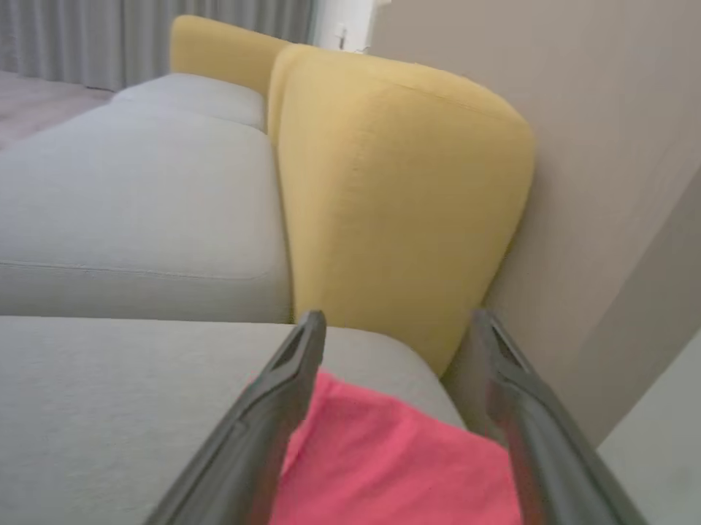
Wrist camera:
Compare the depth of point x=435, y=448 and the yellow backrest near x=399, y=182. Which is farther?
The yellow backrest near x=399, y=182
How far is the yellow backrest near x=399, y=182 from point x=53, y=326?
About 40 centimetres
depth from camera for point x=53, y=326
About 37 centimetres
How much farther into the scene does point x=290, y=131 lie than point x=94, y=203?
About 39 centimetres
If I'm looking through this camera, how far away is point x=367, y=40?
About 155 centimetres
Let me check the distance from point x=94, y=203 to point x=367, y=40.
About 134 centimetres
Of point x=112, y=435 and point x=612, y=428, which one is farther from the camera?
Point x=612, y=428
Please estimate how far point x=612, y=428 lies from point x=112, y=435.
About 76 centimetres
